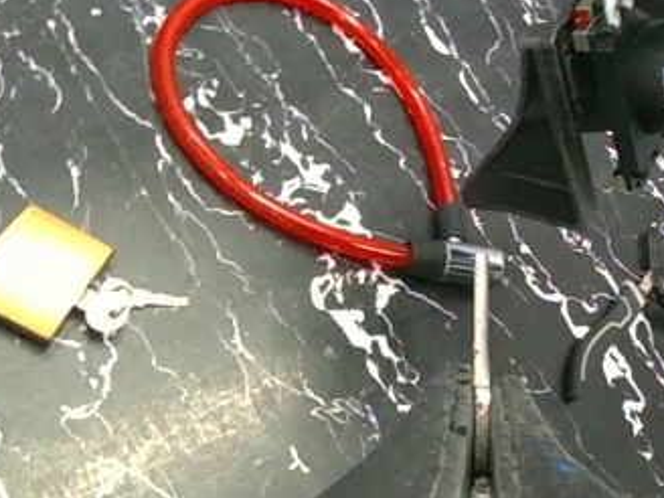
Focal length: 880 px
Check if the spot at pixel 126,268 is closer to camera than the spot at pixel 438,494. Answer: Nope.
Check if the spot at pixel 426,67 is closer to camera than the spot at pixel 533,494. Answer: Nope.
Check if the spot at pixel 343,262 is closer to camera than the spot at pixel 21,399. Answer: Nope.
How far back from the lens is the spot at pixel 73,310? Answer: From where the picture was taken, the spot at pixel 73,310 is about 454 millimetres away.
